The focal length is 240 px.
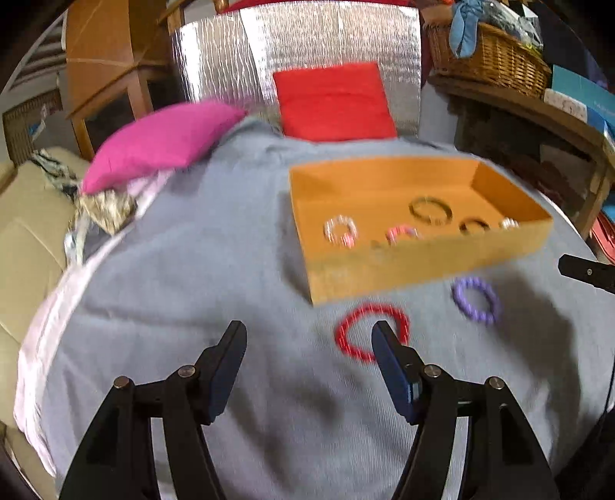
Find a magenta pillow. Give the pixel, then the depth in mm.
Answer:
(162, 142), 347 mm

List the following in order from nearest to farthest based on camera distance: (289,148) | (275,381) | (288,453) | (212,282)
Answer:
(288,453), (275,381), (212,282), (289,148)

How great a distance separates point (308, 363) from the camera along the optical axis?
184 millimetres

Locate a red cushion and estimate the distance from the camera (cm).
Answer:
(334, 102), 67.6 cm

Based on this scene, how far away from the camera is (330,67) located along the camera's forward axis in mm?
663

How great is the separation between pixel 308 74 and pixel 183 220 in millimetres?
731

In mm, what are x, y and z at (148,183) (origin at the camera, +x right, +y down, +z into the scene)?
(-408, -207, 482)

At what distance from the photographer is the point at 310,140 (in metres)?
0.679

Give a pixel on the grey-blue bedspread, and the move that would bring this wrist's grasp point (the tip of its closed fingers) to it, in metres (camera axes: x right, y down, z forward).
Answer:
(185,269), offset (-0.161, -0.027, 0.152)

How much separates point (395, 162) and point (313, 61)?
0.724 m

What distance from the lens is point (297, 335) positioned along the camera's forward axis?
8.06 inches

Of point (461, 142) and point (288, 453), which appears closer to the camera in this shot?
point (288, 453)

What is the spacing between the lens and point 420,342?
18.1cm

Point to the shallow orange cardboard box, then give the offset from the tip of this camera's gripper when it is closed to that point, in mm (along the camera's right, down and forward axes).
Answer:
[384, 269], offset (69, -30, 72)

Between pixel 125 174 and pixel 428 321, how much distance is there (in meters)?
0.600

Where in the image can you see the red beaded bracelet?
(358, 327)

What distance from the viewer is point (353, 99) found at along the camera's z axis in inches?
26.47

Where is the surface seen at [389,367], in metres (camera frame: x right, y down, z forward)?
(0.035, 0.044, 0.089)

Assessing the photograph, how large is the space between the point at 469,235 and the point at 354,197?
20.4 centimetres

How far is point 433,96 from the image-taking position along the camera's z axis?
75.1 cm

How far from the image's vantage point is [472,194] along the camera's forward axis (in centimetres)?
35.0

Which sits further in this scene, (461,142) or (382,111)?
(461,142)
